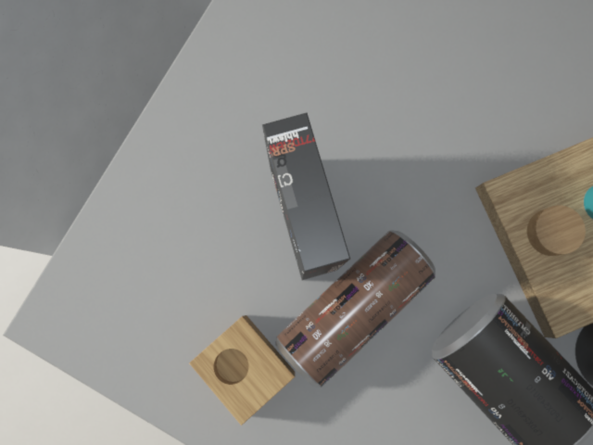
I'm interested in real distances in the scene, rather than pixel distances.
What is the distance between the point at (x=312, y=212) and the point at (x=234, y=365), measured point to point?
approx. 16.3 cm
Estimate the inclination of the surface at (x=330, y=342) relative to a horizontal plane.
approx. 9°
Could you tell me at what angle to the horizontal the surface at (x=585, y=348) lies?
approx. 90°
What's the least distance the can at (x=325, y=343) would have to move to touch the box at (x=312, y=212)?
approx. 0.5 cm
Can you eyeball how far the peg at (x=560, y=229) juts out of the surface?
approx. 1.9 cm
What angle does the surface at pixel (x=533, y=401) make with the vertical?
approx. 75°
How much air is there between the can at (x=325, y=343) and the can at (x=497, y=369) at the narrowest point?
approx. 3.8 cm
